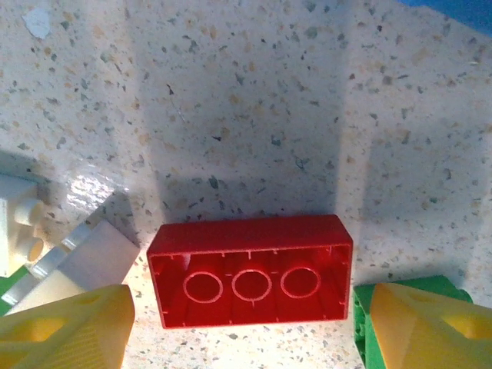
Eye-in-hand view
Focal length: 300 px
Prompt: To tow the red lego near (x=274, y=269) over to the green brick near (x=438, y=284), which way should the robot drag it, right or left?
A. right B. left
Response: A.

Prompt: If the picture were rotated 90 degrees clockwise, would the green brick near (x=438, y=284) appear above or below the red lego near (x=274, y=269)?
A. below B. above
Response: A.

